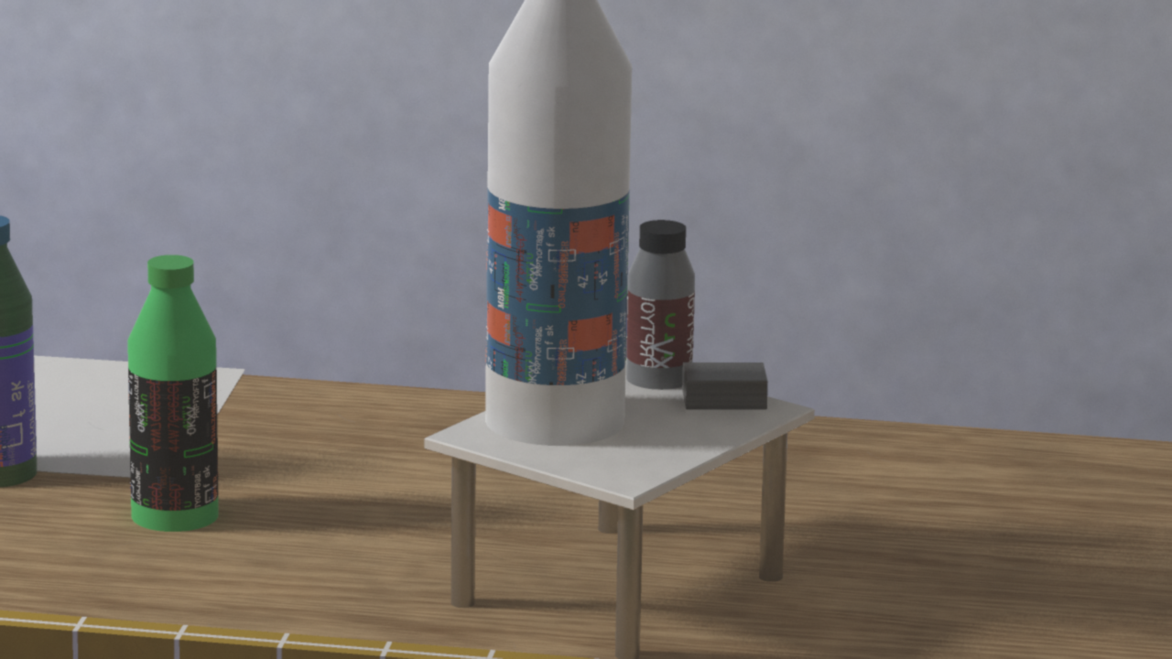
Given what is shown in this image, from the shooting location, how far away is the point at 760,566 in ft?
8.945

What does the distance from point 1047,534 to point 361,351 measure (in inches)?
30.69

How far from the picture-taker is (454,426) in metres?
2.658

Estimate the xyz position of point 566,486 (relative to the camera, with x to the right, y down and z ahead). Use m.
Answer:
(-0.012, 0.096, 2.580)

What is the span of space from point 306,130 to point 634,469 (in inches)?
32.74

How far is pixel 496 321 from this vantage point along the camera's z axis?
2624 millimetres

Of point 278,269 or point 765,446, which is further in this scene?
point 278,269

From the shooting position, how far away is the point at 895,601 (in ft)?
8.851

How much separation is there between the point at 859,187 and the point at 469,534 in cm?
73.4

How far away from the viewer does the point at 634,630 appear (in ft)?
8.529

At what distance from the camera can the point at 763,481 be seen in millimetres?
2707

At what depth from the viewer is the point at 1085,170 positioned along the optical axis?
3259 millimetres

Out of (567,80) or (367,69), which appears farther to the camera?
(367,69)

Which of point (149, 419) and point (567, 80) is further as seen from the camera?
point (149, 419)

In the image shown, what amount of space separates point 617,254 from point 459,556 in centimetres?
22.1

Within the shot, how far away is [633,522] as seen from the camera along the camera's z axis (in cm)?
257.4

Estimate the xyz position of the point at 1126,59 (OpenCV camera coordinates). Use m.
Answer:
(0.412, -0.206, 3.225)

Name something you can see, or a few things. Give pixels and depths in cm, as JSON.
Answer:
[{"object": "block", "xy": [724, 385], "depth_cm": 268.9}]
